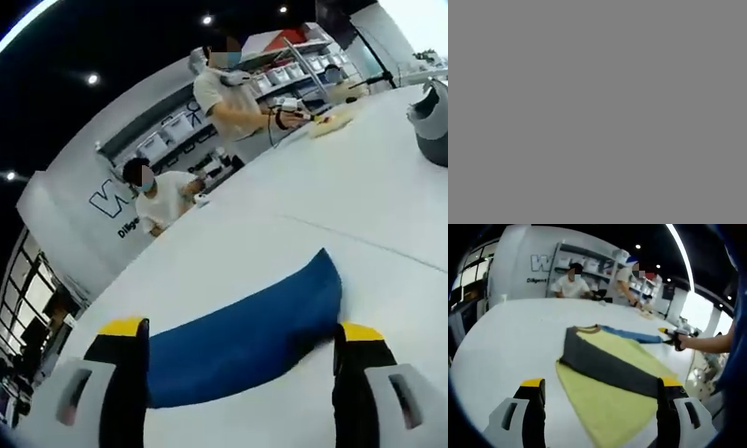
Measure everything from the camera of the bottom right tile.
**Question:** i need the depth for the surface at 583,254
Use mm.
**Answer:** 2008 mm.

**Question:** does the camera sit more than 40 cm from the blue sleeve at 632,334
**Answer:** Yes.

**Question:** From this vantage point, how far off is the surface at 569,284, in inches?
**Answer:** 49.7 in.

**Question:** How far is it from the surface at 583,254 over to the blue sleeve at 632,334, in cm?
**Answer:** 273.9 cm.

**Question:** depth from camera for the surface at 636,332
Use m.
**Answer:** 0.571 m.

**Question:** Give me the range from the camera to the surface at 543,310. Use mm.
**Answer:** 553 mm.

